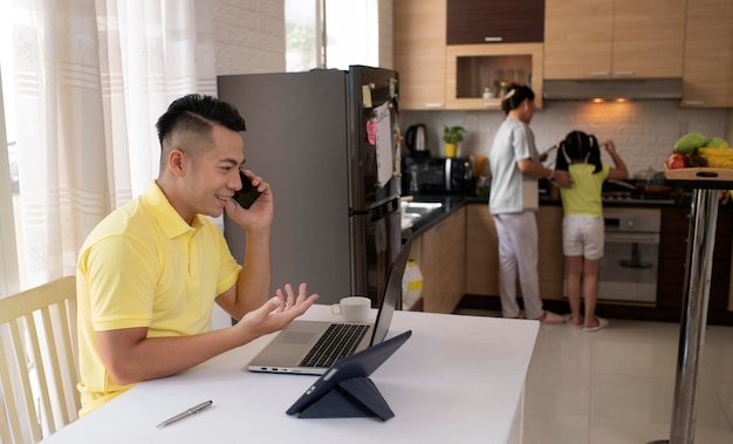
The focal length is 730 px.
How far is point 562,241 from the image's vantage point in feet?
16.6

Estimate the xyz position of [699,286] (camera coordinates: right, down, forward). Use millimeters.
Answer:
(1243, 240, 2717)

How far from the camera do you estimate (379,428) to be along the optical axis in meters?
1.38

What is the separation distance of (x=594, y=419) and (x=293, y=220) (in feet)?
5.61

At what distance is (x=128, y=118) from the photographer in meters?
2.49

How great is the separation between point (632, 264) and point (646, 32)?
5.15ft

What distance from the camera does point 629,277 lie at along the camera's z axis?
4988mm

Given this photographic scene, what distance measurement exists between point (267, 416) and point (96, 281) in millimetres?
499

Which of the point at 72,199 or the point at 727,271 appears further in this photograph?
the point at 727,271

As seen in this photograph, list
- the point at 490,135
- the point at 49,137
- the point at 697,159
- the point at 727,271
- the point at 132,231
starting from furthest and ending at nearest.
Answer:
the point at 490,135
the point at 727,271
the point at 697,159
the point at 49,137
the point at 132,231

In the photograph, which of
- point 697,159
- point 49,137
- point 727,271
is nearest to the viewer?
point 49,137

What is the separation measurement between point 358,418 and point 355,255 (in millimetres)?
1596

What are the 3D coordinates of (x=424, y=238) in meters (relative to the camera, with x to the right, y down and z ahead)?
(0.33, 0.09, 4.20)

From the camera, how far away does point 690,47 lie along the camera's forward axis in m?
4.86

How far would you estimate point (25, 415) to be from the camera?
2.04 meters

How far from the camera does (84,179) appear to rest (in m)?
2.15

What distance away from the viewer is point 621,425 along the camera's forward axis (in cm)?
335

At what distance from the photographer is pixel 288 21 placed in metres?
3.89

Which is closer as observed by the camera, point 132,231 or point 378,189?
point 132,231

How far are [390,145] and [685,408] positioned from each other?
165 centimetres

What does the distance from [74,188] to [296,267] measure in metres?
1.10

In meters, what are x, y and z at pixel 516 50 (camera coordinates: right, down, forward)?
(1.06, -1.20, 5.12)

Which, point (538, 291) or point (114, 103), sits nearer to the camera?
point (114, 103)
